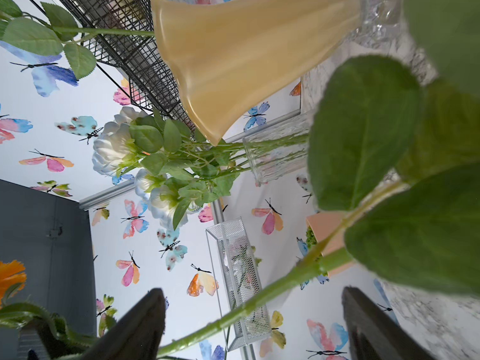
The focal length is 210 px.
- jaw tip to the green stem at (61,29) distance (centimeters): 33.7
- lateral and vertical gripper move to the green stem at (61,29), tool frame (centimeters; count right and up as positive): [-21.8, 12.4]
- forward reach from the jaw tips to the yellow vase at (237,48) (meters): 0.159
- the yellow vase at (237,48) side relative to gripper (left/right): left
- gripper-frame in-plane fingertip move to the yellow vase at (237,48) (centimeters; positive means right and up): [-1.2, 10.2]
